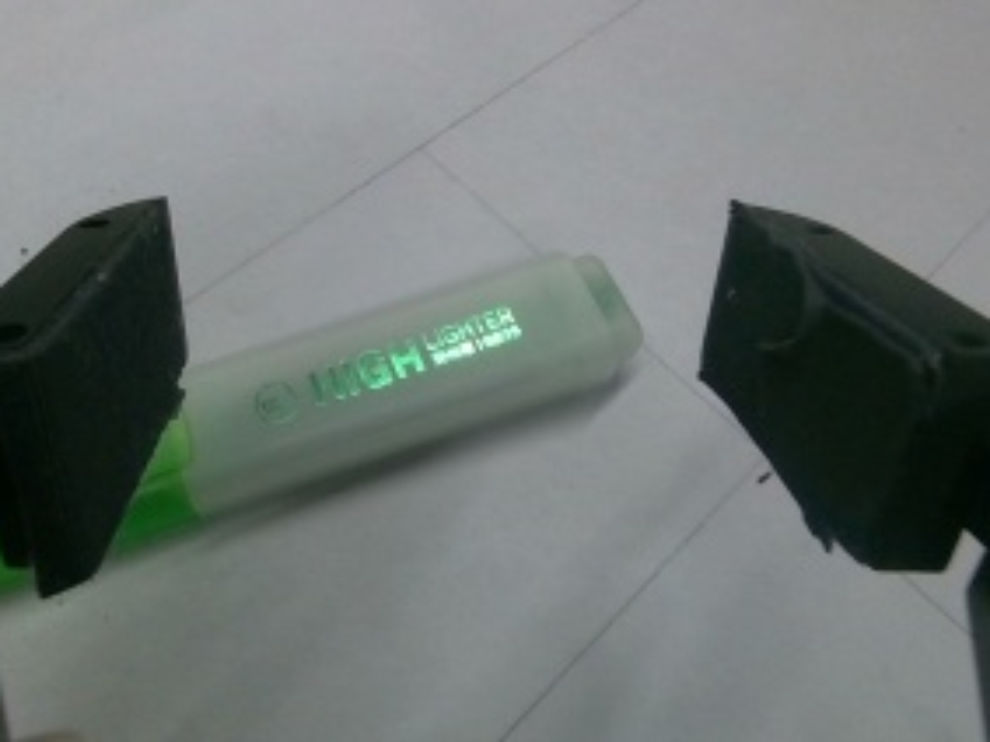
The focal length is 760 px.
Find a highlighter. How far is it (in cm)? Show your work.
Pixel: (355, 390)
Edge pixels: (339, 324), (385, 456)
Span in pixels = sqrt((385 - 339)^2 + (456 - 324)^2) = 140 px
Real span ≈ 2.4 cm
Depth = focal length * real span / span in pixels = 760 * 2.4 / 140 = 13.0 cm
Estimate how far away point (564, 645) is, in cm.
11.9
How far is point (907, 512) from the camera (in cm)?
7.6
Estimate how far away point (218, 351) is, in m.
0.14
